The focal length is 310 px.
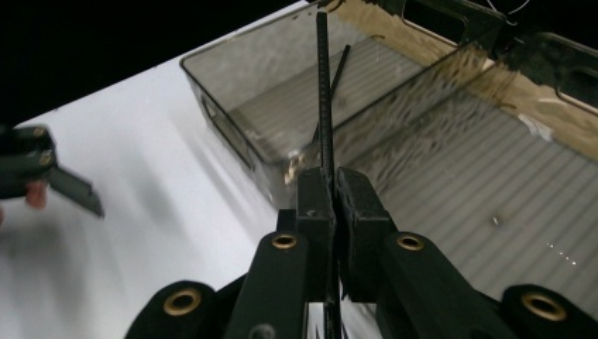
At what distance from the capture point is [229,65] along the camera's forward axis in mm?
309

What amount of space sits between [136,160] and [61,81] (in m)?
0.205

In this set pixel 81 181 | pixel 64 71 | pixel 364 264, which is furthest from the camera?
pixel 64 71

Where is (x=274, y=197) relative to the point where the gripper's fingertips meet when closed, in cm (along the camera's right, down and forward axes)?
(-2.7, 1.5, 12.4)

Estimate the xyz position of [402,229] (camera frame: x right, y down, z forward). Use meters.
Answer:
(0.082, 0.047, 0.242)

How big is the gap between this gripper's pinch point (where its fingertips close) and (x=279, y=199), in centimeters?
12.7

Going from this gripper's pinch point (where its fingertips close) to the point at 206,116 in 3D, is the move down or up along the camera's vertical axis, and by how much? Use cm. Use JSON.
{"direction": "up", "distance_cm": 5.8}

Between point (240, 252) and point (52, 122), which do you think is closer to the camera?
point (240, 252)

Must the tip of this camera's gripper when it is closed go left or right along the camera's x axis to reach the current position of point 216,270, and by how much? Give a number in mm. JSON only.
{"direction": "left", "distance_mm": 72}

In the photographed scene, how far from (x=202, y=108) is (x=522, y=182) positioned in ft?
0.951

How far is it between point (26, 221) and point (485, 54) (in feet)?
1.497

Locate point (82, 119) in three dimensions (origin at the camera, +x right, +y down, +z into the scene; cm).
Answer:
(-25.5, -5.9, 35.9)

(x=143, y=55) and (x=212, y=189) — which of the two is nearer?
(x=212, y=189)

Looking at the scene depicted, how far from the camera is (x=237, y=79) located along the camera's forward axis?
1.067ft

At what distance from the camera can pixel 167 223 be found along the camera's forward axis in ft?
0.870

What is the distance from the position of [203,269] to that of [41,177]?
125 mm

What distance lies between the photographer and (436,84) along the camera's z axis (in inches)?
10.30

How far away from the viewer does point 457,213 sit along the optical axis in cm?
24.4

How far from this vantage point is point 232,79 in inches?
12.62

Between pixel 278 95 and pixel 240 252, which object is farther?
pixel 278 95

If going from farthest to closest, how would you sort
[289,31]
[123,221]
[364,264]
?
[289,31] → [123,221] → [364,264]

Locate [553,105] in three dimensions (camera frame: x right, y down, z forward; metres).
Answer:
(0.232, -0.058, 0.276)

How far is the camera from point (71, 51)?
399mm

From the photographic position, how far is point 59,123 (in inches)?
14.12

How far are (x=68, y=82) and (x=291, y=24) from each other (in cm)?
31.4

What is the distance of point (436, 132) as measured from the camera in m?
0.262

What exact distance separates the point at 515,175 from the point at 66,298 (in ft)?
1.236
